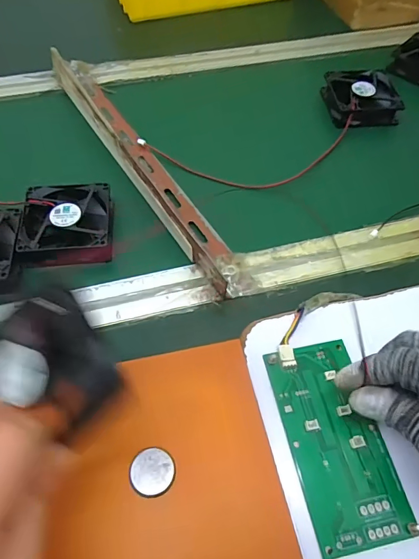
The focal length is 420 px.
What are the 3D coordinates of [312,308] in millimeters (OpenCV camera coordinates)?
(85, 24, 345)

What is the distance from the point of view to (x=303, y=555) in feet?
0.848

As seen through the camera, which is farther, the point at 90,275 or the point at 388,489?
the point at 90,275

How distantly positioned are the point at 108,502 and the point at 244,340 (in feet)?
0.479

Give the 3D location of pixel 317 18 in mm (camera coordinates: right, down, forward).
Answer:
(186, -447, 723)

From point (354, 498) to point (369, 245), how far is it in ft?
0.755

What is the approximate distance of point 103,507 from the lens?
0.257 meters

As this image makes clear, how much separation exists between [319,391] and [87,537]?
0.584 ft

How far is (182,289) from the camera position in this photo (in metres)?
0.380

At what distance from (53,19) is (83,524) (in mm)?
926

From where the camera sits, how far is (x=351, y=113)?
1.625ft

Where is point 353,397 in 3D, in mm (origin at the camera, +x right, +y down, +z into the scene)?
(94, 76, 274)

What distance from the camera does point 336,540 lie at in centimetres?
26.1

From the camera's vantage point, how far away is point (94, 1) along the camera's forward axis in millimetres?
871

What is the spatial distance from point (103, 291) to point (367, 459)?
24.4cm

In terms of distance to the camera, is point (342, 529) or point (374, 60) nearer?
point (342, 529)

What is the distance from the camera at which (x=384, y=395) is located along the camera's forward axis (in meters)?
0.267

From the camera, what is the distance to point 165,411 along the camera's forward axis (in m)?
0.294

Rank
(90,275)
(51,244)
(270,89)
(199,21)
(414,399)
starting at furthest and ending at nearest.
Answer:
(199,21), (270,89), (90,275), (51,244), (414,399)

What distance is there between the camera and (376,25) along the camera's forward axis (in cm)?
63.0

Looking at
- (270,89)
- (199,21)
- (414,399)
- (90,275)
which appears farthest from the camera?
(199,21)

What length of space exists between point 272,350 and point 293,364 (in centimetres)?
1.9

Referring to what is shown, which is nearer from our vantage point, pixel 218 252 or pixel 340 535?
pixel 340 535
